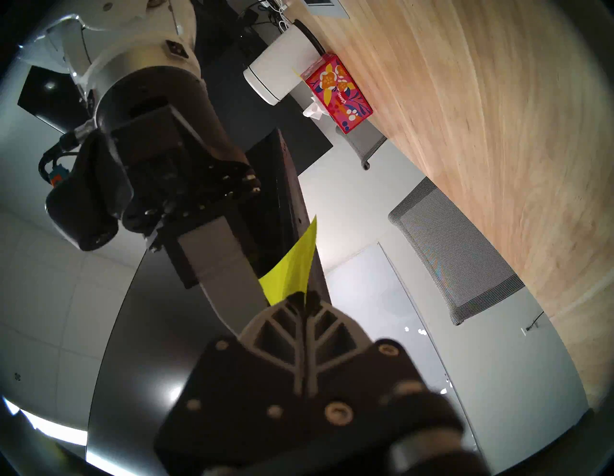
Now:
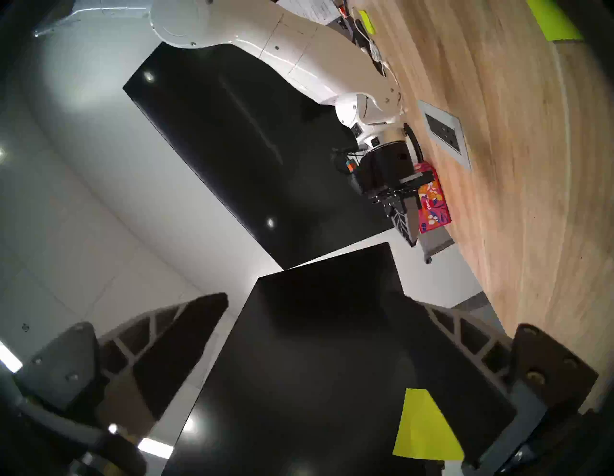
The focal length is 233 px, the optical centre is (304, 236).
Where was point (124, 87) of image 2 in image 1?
[19, 103]
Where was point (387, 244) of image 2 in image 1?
[276, 135]
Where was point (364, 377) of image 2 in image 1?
hidden
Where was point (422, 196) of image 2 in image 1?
[332, 89]
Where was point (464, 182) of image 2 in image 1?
[354, 41]
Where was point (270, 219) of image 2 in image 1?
hidden
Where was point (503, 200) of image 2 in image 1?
[383, 22]
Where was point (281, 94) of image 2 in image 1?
hidden
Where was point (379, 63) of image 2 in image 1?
out of view
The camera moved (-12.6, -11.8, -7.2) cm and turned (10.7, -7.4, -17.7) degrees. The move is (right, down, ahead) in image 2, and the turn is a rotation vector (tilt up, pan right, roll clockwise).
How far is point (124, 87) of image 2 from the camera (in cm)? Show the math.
In image 1: (19, 103)
Lens distortion: too large to triangulate
Estimated depth ≈ 111.6 cm
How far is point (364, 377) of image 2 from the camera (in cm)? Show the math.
In image 1: hidden, so can't triangulate
Estimated depth ≈ 28.2 cm
